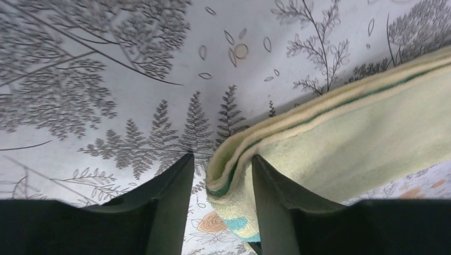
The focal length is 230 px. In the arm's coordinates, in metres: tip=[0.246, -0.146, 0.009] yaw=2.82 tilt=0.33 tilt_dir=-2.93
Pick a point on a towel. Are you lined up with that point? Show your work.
Towel: pixel (365, 135)
Spot straight below the gripper: (222, 159)
Gap right in the image ~ 0.109 m
Gap up in the image ~ -0.001 m
Image right, in the arm's axes = (cos(yaw), sin(yaw)) = (cos(2.82), sin(2.82)) = (-0.949, 0.316)
Image up, in the arm's axes = (-sin(yaw), cos(yaw)) = (-0.316, -0.949)
Move = gap right * image right + gap up * image up = 0.109 * (-0.949, 0.316) + (-0.001) * (-0.316, -0.949) = (-0.103, 0.035) m
Target = tip + move = (0.246, -0.146) + (-0.103, 0.035) = (0.143, -0.111) m
Length of the move = sqrt((-0.103)**2 + 0.035**2) = 0.109 m
Lined up (within 0.02 m)? 0.109 >= 0.02, so no
